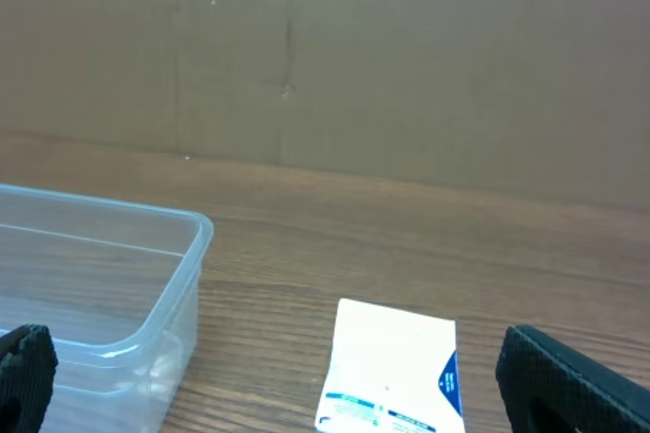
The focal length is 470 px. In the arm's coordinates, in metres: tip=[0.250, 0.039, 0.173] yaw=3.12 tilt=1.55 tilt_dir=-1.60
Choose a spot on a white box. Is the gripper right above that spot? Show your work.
White box: pixel (392, 373)
Going straight down, the gripper lands: below the image
Gap right in the image ≈ 0.082 m
Gap up in the image ≈ 0.132 m
Image right, in the arm's axes = (cos(yaw), sin(yaw)) = (cos(3.12), sin(3.12)) = (-1.000, 0.022)
Image up, in the arm's axes = (-sin(yaw), cos(yaw)) = (-0.022, -1.000)
Move = gap right × image right + gap up × image up = 0.082 × (-1.000, 0.022) + 0.132 × (-0.022, -1.000) = (-0.085, -0.130) m
Goal = tip + move = (0.250, 0.039) + (-0.085, -0.130) = (0.165, -0.091) m
Length of the move = √((-0.085)² + (-0.130)²) = 0.155 m
Lined up (within 0.02 m)? 0.155 ≥ 0.02, so no
